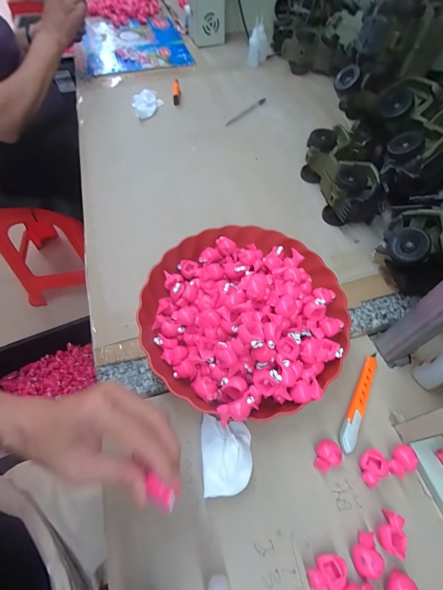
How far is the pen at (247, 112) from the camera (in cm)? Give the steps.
Edge pixels: (225, 126), (265, 99)
Real size across the view ≈ 11.3 cm
Apparent size = √((265 − 225)² + (126 − 99)²) = 48 px
Focal length ≈ 300 px
Distance = focal length × real size / apparent size = 300 × 11.3 / 48 = 70.6 cm
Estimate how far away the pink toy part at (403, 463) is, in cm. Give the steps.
Edge pixels: (402, 444), (402, 478)
Real size across the view ≈ 3.6 cm
Apparent size = 478 − 444 = 34 px
Distance = focal length × real size / apparent size = 300 × 3.6 / 34 = 31.8 cm
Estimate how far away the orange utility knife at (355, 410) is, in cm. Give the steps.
Edge pixels: (371, 355), (344, 453)
Real size across the view ≈ 12.0 cm
Apparent size = √((371 − 344)² + (453 − 355)²) = 102 px
Distance = focal length × real size / apparent size = 300 × 12.0 / 102 = 35.3 cm
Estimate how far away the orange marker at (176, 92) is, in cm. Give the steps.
Edge pixels: (176, 79), (176, 106)
Real size across the view ≈ 6.5 cm
Apparent size = 106 − 79 = 27 px
Distance = focal length × real size / apparent size = 300 × 6.5 / 27 = 72.2 cm
